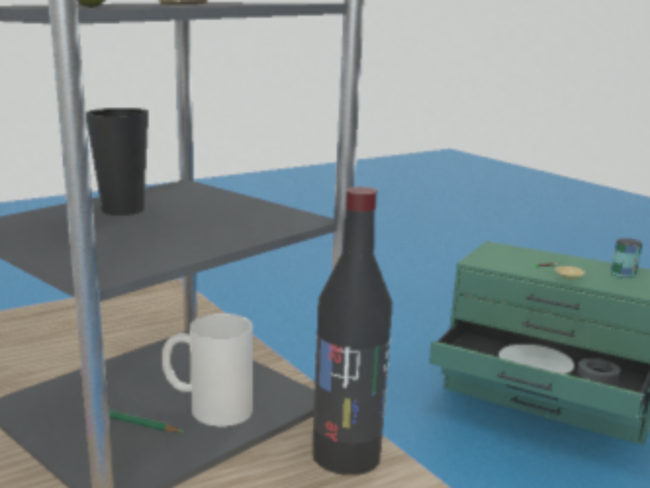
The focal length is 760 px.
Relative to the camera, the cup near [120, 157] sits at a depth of 85 centimeters.
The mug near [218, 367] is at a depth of 85 centimeters.
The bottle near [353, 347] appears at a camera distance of 76 centimeters.
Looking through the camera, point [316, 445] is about 82 centimeters away.
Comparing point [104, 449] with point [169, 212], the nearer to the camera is point [104, 449].
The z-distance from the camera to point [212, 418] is 87 centimeters.
